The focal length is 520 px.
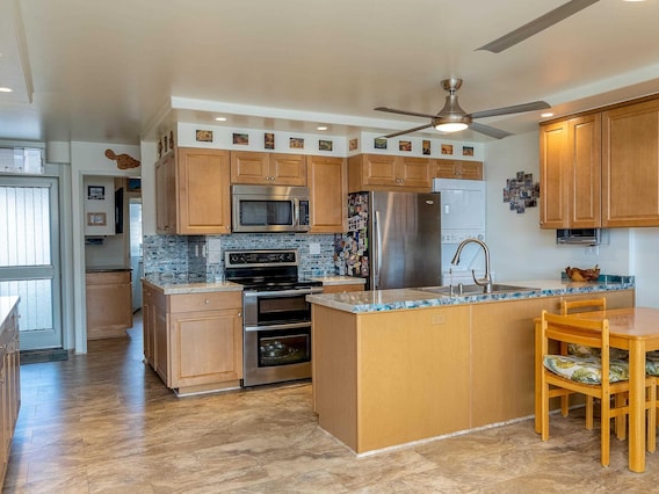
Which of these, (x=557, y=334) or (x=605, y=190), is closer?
(x=557, y=334)

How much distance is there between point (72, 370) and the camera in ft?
17.3

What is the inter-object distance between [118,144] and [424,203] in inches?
142

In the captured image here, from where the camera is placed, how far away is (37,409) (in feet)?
13.2

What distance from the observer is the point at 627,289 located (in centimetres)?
411

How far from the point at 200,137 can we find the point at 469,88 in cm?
232

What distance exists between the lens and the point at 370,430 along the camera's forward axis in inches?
121

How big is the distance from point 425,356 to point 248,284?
6.67ft

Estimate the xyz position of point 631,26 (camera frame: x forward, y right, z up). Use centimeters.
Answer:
(280, 162, 119)

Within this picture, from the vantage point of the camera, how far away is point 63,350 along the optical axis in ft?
20.3

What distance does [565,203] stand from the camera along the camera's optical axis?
13.9 feet

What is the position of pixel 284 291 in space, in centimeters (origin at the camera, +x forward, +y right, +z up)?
(458, -39, -39)

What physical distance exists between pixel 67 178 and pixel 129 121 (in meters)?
1.76

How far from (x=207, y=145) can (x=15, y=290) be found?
322cm

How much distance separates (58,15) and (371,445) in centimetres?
286

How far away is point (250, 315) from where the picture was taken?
14.7ft

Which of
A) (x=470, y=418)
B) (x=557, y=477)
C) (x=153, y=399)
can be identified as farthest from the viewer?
(x=153, y=399)

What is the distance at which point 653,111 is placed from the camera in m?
3.63

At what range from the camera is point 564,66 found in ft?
11.3

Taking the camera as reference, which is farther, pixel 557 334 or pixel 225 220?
pixel 225 220

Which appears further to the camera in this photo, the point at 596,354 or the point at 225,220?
the point at 225,220

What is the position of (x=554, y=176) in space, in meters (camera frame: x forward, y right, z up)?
(4.33, 1.86, 0.58)

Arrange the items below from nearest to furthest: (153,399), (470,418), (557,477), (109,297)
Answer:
(557,477) → (470,418) → (153,399) → (109,297)
